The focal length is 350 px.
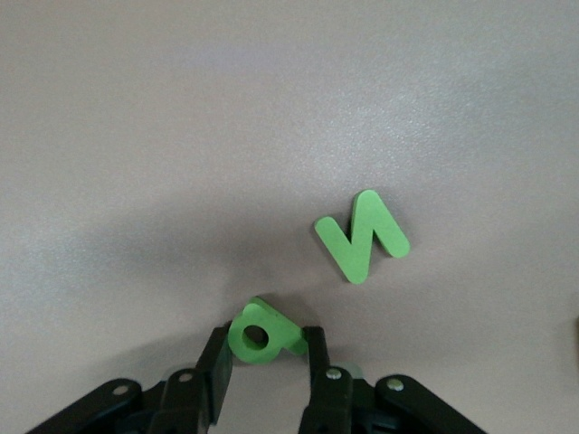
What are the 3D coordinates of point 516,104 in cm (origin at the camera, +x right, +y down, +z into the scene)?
(9.3, -4.7, 14.3)

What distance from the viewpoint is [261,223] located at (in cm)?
15.4

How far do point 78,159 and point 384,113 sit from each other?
5.38 inches

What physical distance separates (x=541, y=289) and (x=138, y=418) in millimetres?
162

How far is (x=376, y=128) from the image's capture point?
14.8cm

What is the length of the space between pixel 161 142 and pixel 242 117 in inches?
1.48

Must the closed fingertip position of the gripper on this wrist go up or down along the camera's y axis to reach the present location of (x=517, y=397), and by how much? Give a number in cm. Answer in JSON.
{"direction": "down", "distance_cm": 1.9}

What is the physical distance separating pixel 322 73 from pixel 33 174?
13.8 cm

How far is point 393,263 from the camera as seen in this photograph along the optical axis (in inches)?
5.97

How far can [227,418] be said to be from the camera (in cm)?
16.1

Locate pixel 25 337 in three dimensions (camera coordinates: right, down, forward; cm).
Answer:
(-12.6, 5.7, 16.4)

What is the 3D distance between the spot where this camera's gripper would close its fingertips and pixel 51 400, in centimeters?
10.8

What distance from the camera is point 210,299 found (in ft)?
0.517

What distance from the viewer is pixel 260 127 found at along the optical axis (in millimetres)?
151

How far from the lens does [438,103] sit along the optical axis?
5.72 inches

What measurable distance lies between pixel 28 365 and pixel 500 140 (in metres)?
0.237

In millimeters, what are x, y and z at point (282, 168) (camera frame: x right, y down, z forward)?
(-4, -21, 151)

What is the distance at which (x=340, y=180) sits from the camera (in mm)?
150

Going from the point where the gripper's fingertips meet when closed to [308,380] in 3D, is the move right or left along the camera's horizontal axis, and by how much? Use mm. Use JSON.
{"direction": "right", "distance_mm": 18}

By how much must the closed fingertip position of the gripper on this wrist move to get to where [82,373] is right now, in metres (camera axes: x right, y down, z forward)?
(-0.088, 0.014, 0.000)

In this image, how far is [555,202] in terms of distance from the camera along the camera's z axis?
145 mm

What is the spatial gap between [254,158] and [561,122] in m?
0.128
